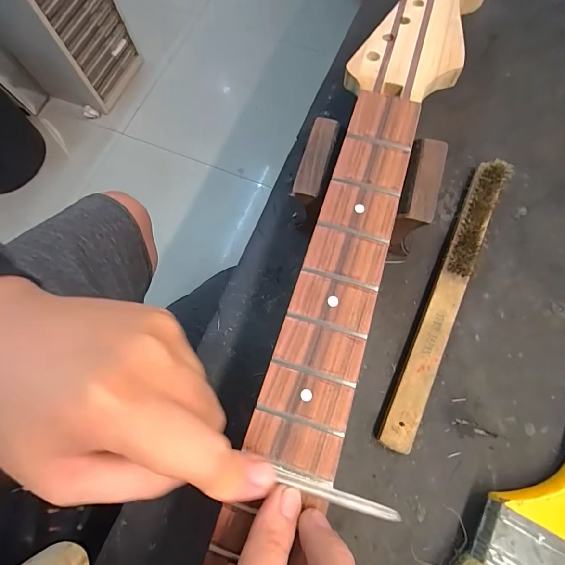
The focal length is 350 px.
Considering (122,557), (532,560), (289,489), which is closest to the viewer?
(289,489)

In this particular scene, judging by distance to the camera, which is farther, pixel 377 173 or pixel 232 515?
pixel 377 173

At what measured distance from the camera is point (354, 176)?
225 mm

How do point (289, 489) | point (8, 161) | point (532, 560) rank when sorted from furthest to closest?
point (8, 161)
point (532, 560)
point (289, 489)

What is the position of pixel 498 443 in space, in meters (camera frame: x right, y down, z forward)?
(0.145, 0.108, 0.236)

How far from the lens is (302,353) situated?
0.195 meters

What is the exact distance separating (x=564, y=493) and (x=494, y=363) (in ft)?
0.270

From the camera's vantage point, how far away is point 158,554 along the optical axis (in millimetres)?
224

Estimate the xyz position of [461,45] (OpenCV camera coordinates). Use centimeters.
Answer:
(13.6, -17.9, 26.7)

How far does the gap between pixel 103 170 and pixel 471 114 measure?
1381 millimetres

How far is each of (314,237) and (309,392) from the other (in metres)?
0.091

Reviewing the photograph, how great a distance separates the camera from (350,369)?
7.58 inches

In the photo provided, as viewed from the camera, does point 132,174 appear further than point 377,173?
Yes

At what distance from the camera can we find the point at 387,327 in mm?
263

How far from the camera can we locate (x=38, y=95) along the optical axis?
1249 mm

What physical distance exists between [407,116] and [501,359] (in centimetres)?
18.4

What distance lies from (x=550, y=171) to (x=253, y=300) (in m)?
0.278

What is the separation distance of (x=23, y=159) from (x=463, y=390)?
1.544 m

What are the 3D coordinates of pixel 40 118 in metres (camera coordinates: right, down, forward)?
(-0.901, -0.611, 1.310)

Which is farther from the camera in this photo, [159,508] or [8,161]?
[8,161]

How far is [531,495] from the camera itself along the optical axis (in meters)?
0.213

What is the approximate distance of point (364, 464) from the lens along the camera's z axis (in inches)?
9.27

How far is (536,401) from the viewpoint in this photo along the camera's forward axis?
244mm
